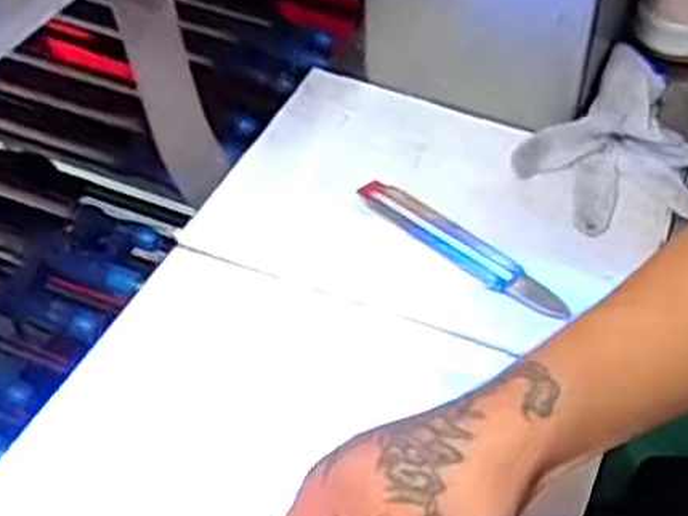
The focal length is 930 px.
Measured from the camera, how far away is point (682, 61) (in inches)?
29.28

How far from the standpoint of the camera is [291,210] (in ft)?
2.100

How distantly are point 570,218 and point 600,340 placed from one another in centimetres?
25.3

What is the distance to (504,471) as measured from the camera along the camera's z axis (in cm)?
37.3

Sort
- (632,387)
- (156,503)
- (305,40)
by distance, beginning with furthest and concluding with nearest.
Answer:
(305,40) → (156,503) → (632,387)

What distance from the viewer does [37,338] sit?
64.7cm

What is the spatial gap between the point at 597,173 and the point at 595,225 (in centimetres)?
5.3

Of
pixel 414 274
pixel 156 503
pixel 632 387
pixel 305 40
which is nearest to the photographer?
pixel 632 387

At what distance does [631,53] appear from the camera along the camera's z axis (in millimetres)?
714

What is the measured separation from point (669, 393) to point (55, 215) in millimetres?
475

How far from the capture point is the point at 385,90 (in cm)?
71.7

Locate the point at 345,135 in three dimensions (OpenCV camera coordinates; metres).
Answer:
(0.002, -0.089, 0.681)

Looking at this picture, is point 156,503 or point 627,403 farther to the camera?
point 156,503

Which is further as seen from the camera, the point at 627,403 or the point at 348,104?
the point at 348,104

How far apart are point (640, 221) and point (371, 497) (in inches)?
13.21

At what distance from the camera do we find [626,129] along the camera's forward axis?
668 mm

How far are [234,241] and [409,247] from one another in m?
0.115

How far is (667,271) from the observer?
1.330ft

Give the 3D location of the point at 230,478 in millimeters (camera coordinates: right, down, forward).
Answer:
(-63, 125, 544)

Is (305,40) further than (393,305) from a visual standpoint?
Yes

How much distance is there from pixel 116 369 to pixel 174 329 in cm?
4.2

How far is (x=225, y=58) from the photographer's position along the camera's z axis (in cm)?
80.7

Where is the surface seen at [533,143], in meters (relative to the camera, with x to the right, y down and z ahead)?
(0.137, -0.084, 0.668)
